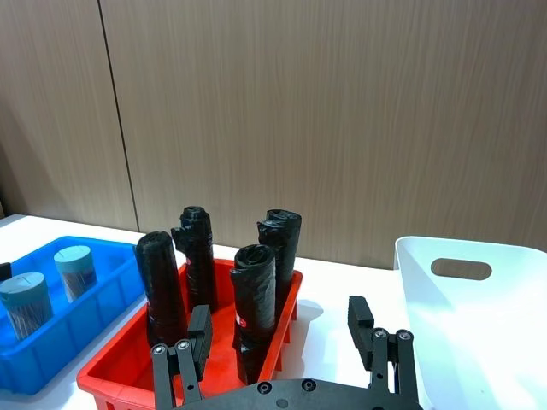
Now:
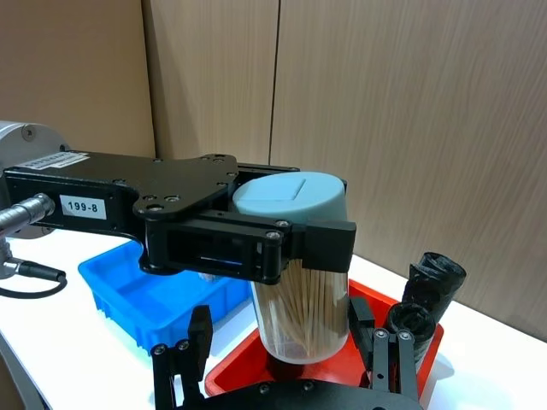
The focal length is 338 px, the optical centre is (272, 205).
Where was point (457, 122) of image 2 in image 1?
[278, 109]
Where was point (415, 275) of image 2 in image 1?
[263, 229]
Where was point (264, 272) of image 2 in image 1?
moved
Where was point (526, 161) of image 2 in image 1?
[332, 130]
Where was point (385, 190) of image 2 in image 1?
[240, 181]
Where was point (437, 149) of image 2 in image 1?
[269, 135]
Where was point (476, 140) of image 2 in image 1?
[295, 121]
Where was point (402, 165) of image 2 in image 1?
[247, 155]
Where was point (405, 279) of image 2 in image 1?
hidden
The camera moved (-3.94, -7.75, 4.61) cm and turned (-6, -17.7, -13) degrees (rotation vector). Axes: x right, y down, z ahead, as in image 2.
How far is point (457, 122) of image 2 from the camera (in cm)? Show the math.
Same point in image 1: (278, 109)
Lens distortion: small
With the camera's turn undone = (278, 109) rotated by (6, 17.7, 13) degrees = (417, 78)
Shift in y = 78 - 122 = -44 px
Pixels from centre = 78 - 205 = -127 px
Depth = (focal length · move down - pixels from centre · move ahead) / shift = (338 · (-7.75) - (-127) · 4.61) / (-44) = (-2619.5 - (-585.47)) / (-44) = -2034.03 / (-44) = 46.2 cm
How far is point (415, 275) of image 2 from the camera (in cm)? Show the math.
Same point in image 1: (263, 229)
Lens distortion: small
With the camera's turn undone = (263, 229) rotated by (6, 17.7, 13) degrees = (368, 203)
Shift in y = 203 - 275 = -72 px
Pixels from centre = 203 - 205 = -2 px
Depth = (focal length · move down - pixels from centre · move ahead) / shift = (338 · (-7.75) - (-2) · 4.61) / (-72) = (-2619.5 - (-9.22)) / (-72) = -2610.28 / (-72) = 36.3 cm
